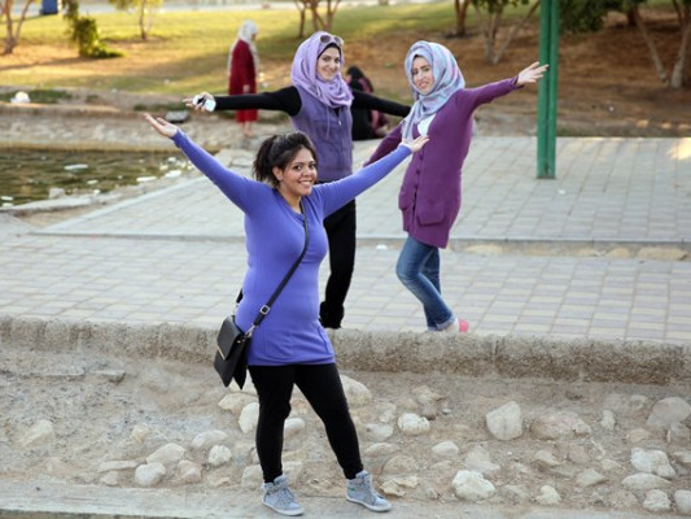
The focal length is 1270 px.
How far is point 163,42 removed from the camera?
98.2ft

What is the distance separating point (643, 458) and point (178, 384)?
2.55 metres

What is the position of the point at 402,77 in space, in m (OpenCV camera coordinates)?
(1.09, -3.48, 24.27)

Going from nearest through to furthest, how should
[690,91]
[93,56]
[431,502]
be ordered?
[431,502], [690,91], [93,56]

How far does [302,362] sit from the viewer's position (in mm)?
5347

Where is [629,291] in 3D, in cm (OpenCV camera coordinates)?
(195, 22, 874)

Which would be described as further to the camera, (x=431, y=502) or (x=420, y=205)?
(x=420, y=205)

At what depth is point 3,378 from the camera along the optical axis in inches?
278

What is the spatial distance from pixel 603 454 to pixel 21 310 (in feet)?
13.8

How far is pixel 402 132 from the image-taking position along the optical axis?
722 centimetres

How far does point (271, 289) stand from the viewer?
533cm

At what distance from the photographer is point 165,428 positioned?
6550 mm

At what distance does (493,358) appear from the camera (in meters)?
6.84

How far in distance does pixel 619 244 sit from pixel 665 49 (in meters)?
16.5

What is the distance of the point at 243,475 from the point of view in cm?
605

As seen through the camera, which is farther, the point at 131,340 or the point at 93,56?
the point at 93,56

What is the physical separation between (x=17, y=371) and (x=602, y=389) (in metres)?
3.20

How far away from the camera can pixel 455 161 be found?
23.1 ft

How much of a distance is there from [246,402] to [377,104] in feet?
6.64

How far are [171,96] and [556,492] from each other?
16.1m

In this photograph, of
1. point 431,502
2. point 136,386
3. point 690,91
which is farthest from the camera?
point 690,91

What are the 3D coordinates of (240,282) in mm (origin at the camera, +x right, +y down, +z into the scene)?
(-770, 166, 9317)
